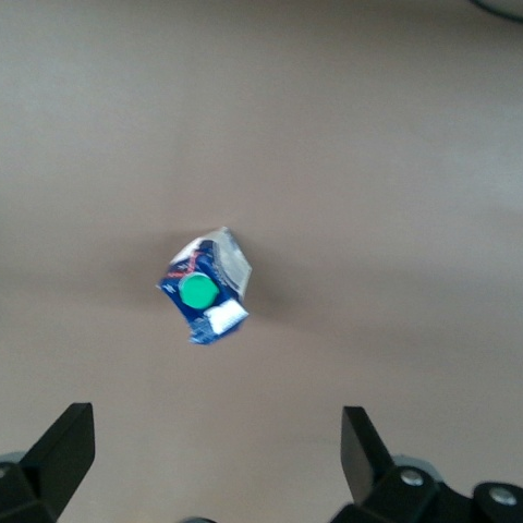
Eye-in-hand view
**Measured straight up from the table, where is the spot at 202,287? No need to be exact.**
Measured up from the table, the spot at 202,287 is at 18 cm.

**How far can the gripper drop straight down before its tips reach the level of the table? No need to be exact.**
The tool tip's height over the table is 43 cm.

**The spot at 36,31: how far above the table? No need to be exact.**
Relative to the table, the height of the spot at 36,31 is 0 cm.

